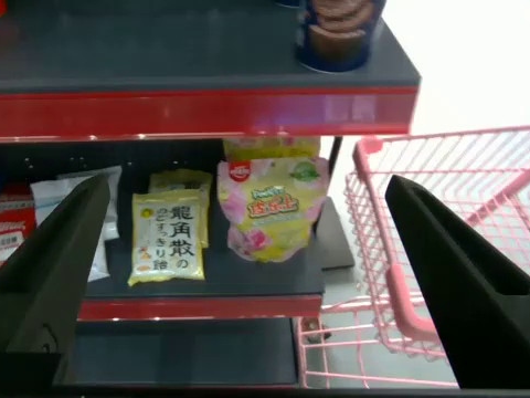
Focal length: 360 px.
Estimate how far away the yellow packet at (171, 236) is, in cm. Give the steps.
True size ≈ 12.2 cm
Opposite edges: (134, 238), (199, 235)
Apparent size = √((199 − 134)² + (238 − 235)²) = 65 px
Distance from the camera = focal length × true size ÷ apparent size = 360 × 12.2 ÷ 65 = 67.6 cm
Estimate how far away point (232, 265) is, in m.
0.67
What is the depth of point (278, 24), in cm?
35.4
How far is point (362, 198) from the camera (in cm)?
53.6
